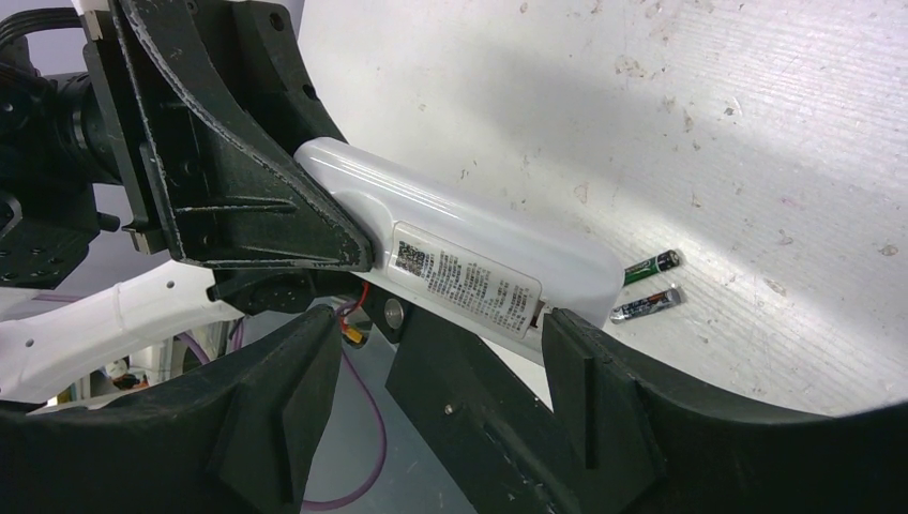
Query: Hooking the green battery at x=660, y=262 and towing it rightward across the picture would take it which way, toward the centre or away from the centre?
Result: Away from the centre
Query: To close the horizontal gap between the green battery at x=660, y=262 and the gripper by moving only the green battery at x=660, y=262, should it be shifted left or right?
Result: Left
